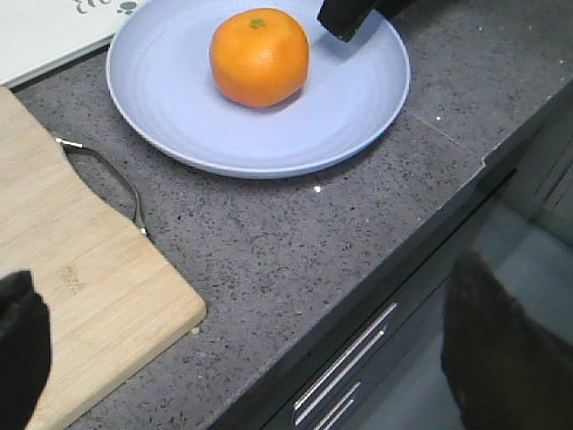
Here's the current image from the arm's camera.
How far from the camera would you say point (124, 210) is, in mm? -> approx. 375 millimeters
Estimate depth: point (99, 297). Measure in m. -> approx. 0.321 meters
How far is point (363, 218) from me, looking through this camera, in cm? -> approx. 38.3 centimeters
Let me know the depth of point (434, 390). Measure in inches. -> approx. 46.0 inches
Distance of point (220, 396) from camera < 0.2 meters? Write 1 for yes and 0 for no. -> 0
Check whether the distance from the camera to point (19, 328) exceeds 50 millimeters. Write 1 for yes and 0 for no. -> 1
